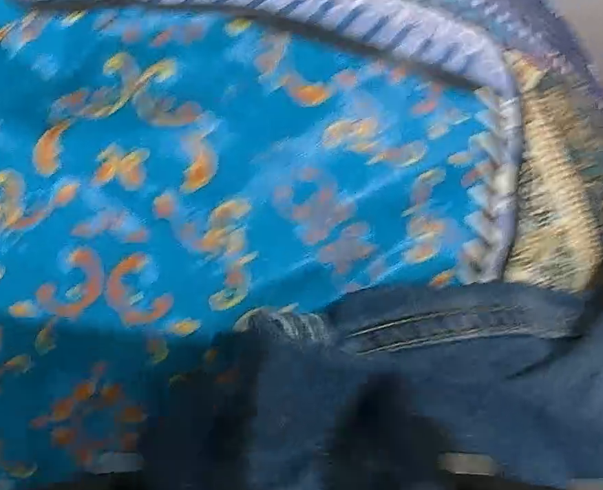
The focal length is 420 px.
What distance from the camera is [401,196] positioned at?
135 millimetres

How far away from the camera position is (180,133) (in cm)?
11.4

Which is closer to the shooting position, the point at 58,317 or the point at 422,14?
the point at 58,317

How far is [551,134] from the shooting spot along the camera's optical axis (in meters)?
0.160

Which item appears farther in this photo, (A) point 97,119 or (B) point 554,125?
(B) point 554,125

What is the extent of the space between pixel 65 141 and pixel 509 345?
0.152 m

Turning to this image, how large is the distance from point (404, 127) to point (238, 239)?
6.6 centimetres

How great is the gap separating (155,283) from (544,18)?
0.426m

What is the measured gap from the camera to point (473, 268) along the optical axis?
5.59 inches

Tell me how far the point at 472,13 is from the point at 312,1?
101mm

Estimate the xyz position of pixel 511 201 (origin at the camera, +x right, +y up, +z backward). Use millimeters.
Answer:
(81, 18, -148)

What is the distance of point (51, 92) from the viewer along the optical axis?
9.8cm

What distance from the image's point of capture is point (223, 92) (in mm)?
117

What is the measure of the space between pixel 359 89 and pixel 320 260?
5.7cm

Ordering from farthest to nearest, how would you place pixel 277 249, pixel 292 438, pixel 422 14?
pixel 422 14 → pixel 277 249 → pixel 292 438

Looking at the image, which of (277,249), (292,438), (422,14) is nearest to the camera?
(292,438)

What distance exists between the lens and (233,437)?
9.1 cm

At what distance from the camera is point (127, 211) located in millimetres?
111

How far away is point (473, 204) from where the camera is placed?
14.3 centimetres

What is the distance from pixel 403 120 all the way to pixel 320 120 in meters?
0.029

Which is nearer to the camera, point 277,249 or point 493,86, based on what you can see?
point 277,249

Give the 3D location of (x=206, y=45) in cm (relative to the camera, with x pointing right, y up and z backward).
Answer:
(-2.8, 5.9, -11.3)

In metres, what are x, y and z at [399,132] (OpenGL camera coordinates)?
(0.032, 0.038, -0.135)
